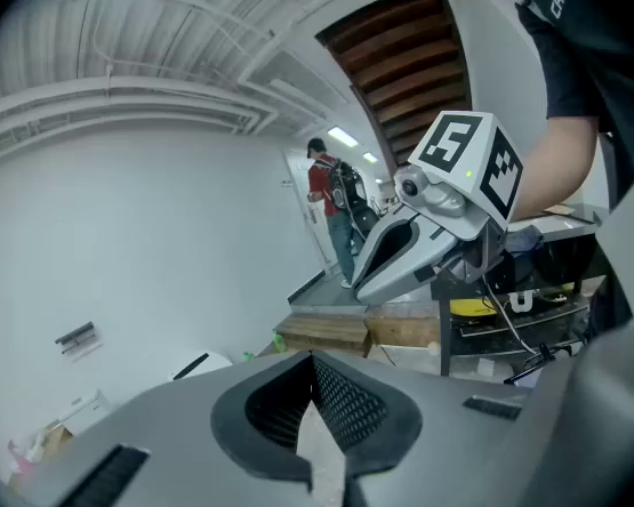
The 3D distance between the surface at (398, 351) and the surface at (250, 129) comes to 2.99 m.
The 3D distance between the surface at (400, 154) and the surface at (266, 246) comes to 2.42 m.
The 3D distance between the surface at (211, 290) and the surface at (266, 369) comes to 1.58 m.
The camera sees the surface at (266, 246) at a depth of 1.95 m.
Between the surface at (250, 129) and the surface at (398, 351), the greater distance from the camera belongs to the surface at (250, 129).
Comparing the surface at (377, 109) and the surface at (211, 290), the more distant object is the surface at (377, 109).
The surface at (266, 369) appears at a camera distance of 0.08 m.
